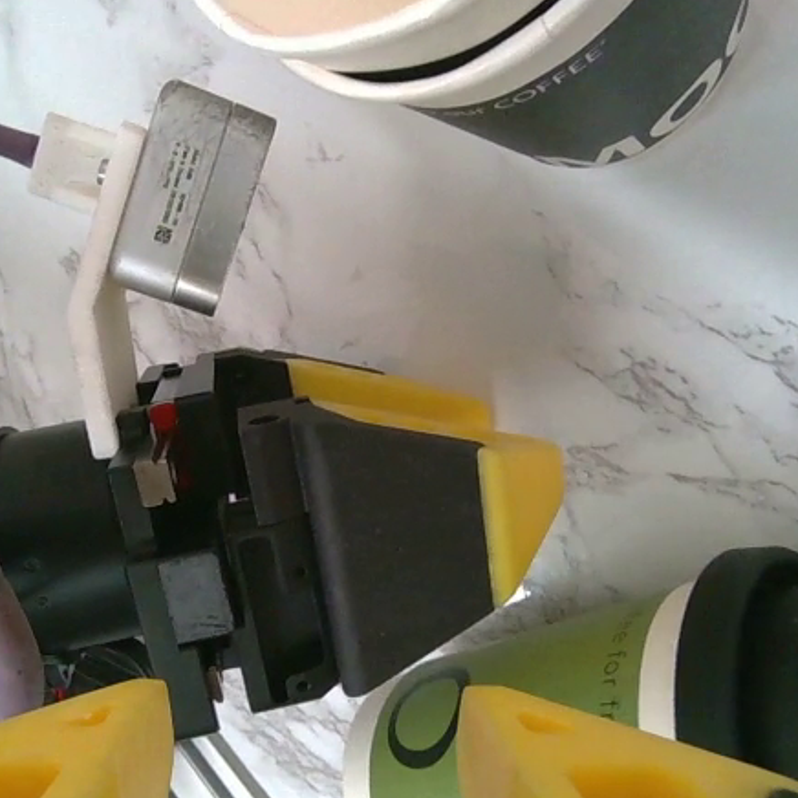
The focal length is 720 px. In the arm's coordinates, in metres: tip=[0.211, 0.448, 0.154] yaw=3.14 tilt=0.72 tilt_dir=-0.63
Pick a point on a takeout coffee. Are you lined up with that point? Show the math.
Takeout coffee: pixel (549, 654)
Spot straight below the gripper: (507, 607)
Gap right in the image ≈ 0.004 m
Gap up in the image ≈ -0.013 m
Image right, in the arm's axes = (cos(yaw), sin(yaw)) = (cos(3.14), sin(3.14)) = (-1.000, 0.002)
Image up, in the arm's axes = (-sin(yaw), cos(yaw)) = (-0.002, -1.000)
Move = gap right × image right + gap up × image up = 0.004 × (-1.000, 0.002) + (-0.013) × (-0.002, -1.000) = (-0.004, 0.013) m
Goal = tip + move = (0.211, 0.448) + (-0.004, 0.013) = (0.207, 0.461) m
Distance to move = √((-0.004)² + 0.013²) = 0.014 m
Lined up (within 0.02 m)? 0.014 < 0.02, so yes
